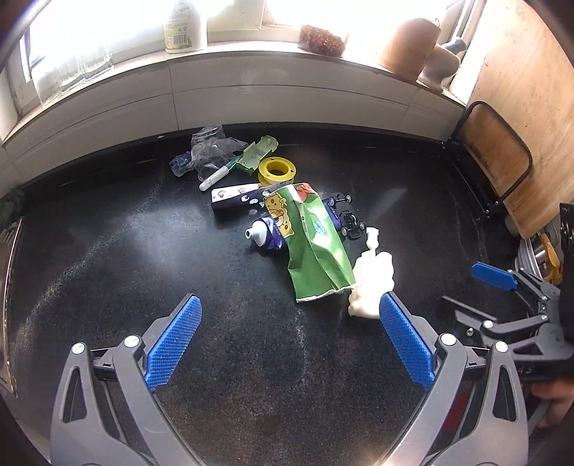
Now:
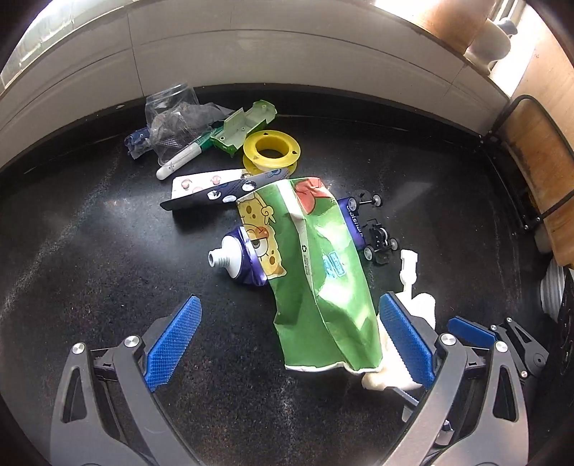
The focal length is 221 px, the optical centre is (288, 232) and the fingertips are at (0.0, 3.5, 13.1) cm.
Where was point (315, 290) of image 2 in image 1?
[310, 240]
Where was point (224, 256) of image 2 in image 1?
[255, 232]
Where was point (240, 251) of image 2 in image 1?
[265, 228]
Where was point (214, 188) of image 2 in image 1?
[242, 194]
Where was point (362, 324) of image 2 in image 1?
[339, 258]
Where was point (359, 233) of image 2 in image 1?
[337, 219]
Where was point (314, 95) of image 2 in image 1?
[303, 129]
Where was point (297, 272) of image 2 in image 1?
[300, 232]
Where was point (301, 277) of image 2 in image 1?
[302, 235]
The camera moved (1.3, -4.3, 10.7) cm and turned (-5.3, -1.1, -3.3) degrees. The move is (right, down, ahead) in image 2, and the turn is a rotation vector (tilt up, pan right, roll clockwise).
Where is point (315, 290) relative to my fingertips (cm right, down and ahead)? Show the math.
In image 1: (310, 240)
Lens distortion: small
Without the rotation = (310, 240) rotated by (5.3, 1.1, 3.3) degrees = (314, 221)
Shift in y = 221 - 290 = -69 px
Pixels from centre = 221 - 232 = -11 px
Depth = (focal length * move down - pixels from centre * move ahead) / shift = (221 * (-4.3) - (-11) * 10.7) / (-69) = (-950.3 - (-117.7)) / (-69) = -832.6 / (-69) = 12.1 cm
Right of the camera ~ 1.6 cm
Down from the camera ~ 3.3 cm
Offset = (right, down, depth) - fingertips = (1.6, 3.3, 12.1) - (0.0, 3.5, 13.1) = (1.6, -0.2, -1.0) cm
Would the fingertips close on that exact spot? yes
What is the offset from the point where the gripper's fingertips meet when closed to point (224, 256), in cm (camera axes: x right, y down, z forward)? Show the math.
In image 1: (255, 232)
Lens distortion: small
Without the rotation = (255, 232) rotated by (5.3, 1.1, 3.3) degrees = (260, 210)
Shift in y = 210 - 256 = -46 px
Pixels from centre = 210 - 232 = -22 px
Depth = (focal length * move down - pixels from centre * move ahead) / shift = (221 * (-4.3) - (-22) * 10.7) / (-46) = (-950.3 - (-235.4)) / (-46) = -714.9 / (-46) = 15.5 cm
Right of the camera ~ -4.6 cm
Down from the camera ~ 1.8 cm
Offset = (right, down, depth) - fingertips = (-4.6, 1.8, 15.5) - (0.0, 3.5, 13.1) = (-4.6, -1.7, 2.4) cm
Would the fingertips close on that exact spot? no
